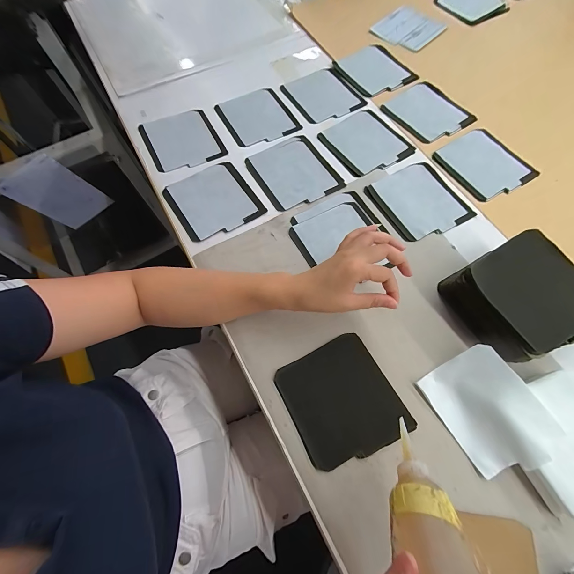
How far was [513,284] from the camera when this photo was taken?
13.76 inches

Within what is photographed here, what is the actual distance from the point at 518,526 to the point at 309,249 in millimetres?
416

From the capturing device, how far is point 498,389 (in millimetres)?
337

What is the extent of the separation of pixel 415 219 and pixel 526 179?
0.214 meters

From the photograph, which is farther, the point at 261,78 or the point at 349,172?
the point at 261,78

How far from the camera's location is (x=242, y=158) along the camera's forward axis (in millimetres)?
504

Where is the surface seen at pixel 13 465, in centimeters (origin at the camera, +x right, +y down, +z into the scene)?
(-18.7, 12.2, 19.2)

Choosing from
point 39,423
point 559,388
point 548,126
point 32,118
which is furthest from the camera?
point 32,118

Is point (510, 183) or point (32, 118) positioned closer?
point (510, 183)

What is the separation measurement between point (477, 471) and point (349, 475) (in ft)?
0.498

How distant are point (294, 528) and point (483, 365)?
1.389 feet

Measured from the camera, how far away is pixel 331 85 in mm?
569

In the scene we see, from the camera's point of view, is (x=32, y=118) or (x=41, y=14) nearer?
(x=41, y=14)

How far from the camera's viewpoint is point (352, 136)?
0.526 meters

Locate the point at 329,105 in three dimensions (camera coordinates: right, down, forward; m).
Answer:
(0.083, -0.357, 0.549)

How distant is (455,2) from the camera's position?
0.661m

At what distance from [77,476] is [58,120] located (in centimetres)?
162.1

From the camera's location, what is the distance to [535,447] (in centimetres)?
31.0

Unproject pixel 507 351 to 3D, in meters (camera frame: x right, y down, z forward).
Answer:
(0.290, 0.085, 0.367)

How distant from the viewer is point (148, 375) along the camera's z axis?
1.440ft

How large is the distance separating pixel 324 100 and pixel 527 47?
18.47 inches

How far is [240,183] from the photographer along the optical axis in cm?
48.3

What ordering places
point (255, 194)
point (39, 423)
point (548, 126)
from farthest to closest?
1. point (548, 126)
2. point (255, 194)
3. point (39, 423)
